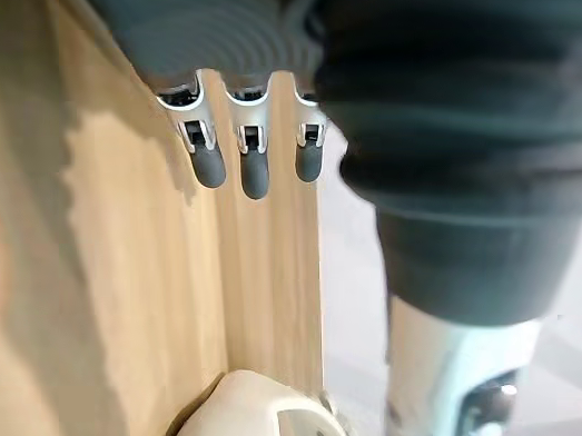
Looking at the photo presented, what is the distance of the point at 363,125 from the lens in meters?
0.062

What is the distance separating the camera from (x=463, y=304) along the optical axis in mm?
58

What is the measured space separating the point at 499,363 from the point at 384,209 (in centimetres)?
3.6

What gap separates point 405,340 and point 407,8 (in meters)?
0.063

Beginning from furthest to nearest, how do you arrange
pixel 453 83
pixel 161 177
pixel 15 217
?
1. pixel 161 177
2. pixel 15 217
3. pixel 453 83

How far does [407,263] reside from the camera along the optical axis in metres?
0.063

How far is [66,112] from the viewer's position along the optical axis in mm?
92

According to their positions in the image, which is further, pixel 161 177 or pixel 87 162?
pixel 161 177

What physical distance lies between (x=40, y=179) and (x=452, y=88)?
9.4 centimetres

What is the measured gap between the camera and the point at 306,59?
0.068m

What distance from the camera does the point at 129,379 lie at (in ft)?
0.402

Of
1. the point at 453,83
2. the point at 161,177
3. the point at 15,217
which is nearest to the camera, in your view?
the point at 453,83

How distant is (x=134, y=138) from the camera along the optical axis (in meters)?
0.121

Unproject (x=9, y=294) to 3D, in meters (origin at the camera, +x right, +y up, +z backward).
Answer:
(-0.066, -0.018, -0.076)

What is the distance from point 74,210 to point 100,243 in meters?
0.015

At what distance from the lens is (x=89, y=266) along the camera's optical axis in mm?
101

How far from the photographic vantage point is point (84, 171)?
0.099 m

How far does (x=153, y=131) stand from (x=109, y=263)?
0.177 feet

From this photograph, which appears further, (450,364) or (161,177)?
(161,177)

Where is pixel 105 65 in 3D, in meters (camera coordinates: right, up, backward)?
(-0.058, 0.047, -0.106)

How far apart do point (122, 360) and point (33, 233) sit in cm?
5.9

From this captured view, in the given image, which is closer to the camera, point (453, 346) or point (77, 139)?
point (453, 346)

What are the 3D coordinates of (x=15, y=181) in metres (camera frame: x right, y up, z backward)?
(-0.065, 0.008, -0.078)
